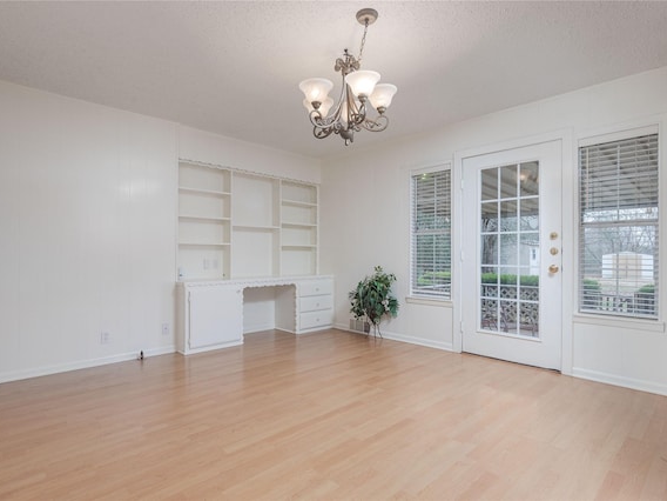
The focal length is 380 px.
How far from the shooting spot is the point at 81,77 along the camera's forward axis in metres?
3.28

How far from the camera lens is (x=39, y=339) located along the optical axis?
3.57m

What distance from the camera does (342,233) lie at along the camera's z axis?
19.0ft

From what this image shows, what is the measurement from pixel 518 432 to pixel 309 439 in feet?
4.33

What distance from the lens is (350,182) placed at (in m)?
5.67

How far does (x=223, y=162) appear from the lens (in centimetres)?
501

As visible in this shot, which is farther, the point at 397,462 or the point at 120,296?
the point at 120,296

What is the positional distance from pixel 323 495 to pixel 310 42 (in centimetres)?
279

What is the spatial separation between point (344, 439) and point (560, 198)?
2.96 meters

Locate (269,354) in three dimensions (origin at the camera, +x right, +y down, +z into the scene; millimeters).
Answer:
(-725, 1174, 4333)

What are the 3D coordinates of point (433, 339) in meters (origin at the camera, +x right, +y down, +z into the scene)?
(1.21, 1.07, 4.64)

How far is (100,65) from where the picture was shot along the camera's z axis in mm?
3080

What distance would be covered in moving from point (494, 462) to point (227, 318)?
3.39m

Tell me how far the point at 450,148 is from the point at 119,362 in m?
4.34

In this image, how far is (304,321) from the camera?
552 cm

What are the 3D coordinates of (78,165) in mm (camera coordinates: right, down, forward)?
(-2549, -849, 3808)

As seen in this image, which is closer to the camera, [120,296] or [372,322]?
[120,296]

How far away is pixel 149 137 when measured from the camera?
4.29 meters

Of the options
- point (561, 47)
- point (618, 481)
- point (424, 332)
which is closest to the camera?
point (618, 481)

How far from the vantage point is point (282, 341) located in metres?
4.97

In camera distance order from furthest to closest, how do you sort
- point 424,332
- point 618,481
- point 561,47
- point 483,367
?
point 424,332 → point 483,367 → point 561,47 → point 618,481

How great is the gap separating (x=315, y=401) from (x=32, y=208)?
3127 mm

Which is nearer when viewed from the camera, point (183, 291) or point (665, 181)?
point (665, 181)
